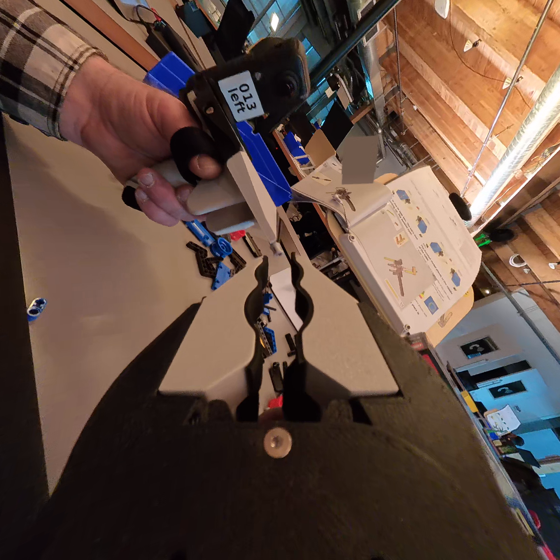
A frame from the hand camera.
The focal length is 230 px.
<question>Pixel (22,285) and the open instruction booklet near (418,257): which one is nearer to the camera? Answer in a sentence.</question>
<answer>Of pixel (22,285) and the open instruction booklet near (418,257), the shallower in depth is pixel (22,285).</answer>
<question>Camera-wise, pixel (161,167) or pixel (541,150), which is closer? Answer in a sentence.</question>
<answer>Comparing how far pixel (161,167) and pixel (541,150) are from the camera, the nearer is pixel (161,167).</answer>
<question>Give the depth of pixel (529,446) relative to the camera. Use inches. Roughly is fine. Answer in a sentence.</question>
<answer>The camera is separated from pixel (529,446) by 190 inches.</answer>
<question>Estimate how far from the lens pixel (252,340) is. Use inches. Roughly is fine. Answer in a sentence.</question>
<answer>Pixel (252,340) appears at a camera distance of 3 inches.</answer>
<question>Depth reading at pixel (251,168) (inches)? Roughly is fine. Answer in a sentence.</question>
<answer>Relative to the camera, pixel (251,168) sits at a depth of 6 inches.</answer>
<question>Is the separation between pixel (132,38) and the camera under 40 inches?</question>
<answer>Yes</answer>
